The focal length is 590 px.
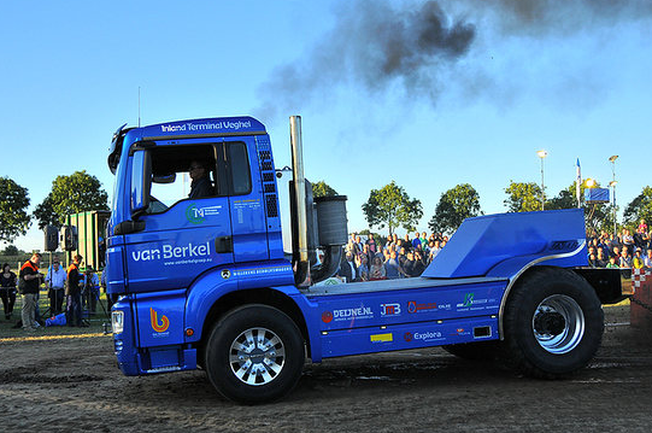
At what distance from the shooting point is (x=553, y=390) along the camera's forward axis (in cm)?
633

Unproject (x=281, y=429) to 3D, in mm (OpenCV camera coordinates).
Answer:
(-390, 1860, 5090)

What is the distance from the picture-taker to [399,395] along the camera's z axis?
629cm

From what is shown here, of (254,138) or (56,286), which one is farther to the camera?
(56,286)

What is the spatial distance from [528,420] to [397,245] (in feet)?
35.2

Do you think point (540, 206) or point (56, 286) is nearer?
point (56, 286)

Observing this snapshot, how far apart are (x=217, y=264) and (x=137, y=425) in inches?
66.9

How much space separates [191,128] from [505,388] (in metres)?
4.43

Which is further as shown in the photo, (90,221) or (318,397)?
(90,221)

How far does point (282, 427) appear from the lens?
516 centimetres

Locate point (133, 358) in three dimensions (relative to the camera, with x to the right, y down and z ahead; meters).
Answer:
(-1.95, 1.43, 5.86)

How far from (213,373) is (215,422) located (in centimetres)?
57

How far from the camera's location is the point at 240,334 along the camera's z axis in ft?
19.6

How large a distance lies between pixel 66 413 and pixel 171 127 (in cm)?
311

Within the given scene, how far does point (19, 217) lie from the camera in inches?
2483

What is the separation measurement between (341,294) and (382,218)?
58.1m

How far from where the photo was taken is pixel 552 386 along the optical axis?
6.52 m

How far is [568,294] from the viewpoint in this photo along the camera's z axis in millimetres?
6977

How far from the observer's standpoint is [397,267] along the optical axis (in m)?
14.3

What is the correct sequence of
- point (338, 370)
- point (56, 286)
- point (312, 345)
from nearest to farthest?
point (312, 345) → point (338, 370) → point (56, 286)

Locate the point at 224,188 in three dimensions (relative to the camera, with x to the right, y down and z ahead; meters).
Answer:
(-1.07, -0.29, 6.17)

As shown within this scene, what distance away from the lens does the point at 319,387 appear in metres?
6.82

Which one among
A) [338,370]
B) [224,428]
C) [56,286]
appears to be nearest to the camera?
[224,428]
